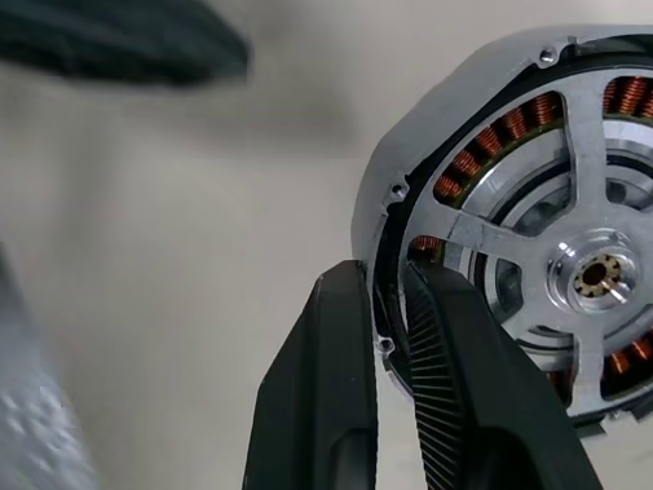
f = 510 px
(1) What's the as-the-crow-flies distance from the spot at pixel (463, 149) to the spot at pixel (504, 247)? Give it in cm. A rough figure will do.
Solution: 2
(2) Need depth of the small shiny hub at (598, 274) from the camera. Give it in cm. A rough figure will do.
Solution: 9
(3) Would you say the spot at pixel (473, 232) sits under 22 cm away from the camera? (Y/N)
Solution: Y.
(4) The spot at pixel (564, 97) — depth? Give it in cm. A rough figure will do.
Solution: 8
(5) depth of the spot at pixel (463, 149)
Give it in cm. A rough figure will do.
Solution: 9
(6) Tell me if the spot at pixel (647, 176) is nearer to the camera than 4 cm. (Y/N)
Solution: N.
